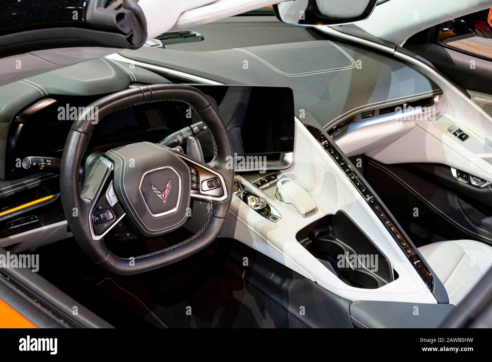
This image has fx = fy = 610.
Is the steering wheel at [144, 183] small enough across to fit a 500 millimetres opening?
Yes.

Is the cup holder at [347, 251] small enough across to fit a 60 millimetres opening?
No.

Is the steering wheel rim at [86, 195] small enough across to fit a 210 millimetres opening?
No.

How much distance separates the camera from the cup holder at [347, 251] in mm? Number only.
1410

